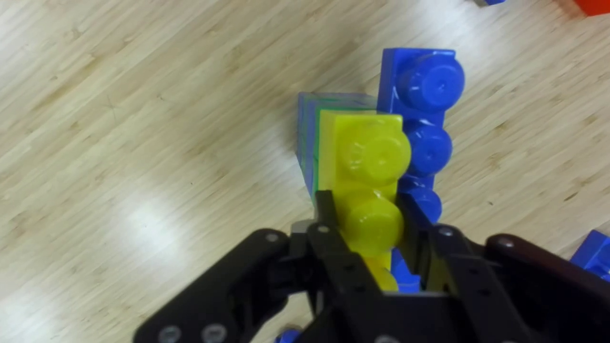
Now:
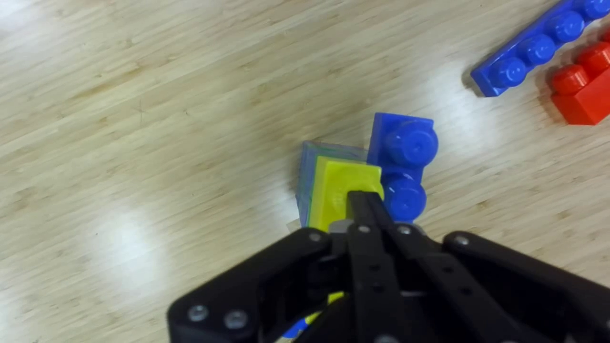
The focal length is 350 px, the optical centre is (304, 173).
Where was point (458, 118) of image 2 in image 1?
[461, 37]
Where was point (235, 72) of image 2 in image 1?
[202, 40]
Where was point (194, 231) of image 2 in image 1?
[203, 219]
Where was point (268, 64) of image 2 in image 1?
[237, 22]
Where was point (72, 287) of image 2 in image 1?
[97, 298]
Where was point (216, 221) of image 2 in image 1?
[223, 205]
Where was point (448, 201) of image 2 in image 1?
[463, 132]
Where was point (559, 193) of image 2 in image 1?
[584, 96]
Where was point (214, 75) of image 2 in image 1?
[180, 49]
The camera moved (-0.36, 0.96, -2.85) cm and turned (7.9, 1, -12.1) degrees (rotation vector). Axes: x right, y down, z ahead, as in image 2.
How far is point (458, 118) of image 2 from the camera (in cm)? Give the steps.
Match in image 1: (461, 37)
Lens distortion: small
Without the rotation = (461, 37) rotated by (-7.9, -1, 12.1) degrees = (467, 124)
Disparity in x = 467 − 458 = 9 px, too small to triangulate
Estimated depth ≈ 36.0 cm
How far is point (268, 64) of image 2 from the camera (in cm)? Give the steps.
Match in image 1: (237, 22)
Lens distortion: small
Without the rotation = (237, 22) rotated by (-7.9, -1, 12.1) degrees = (261, 65)
Disparity in x = 261 − 268 = -7 px, too small to triangulate
Estimated depth ≈ 33.8 cm
